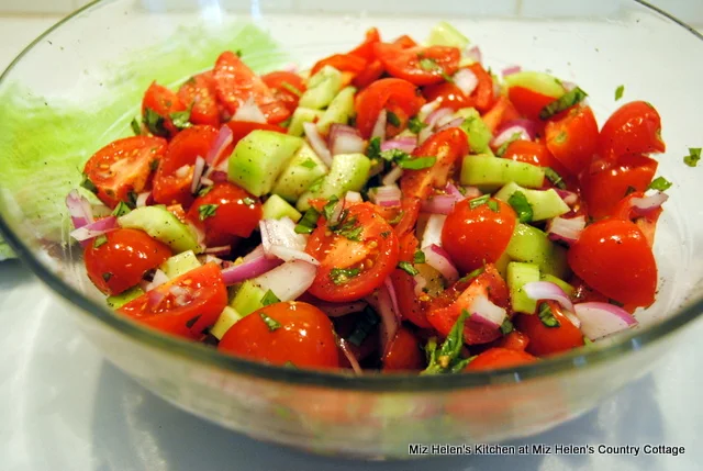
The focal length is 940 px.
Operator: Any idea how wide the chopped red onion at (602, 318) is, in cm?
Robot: Maybe 1.0 cm.
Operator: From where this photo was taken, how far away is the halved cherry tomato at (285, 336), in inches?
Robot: The depth is 9.9 in.
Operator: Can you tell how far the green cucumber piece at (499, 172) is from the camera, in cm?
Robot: I'd estimate 30.6 cm.
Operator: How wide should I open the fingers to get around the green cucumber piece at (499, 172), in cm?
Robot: Maybe 1.0 cm.
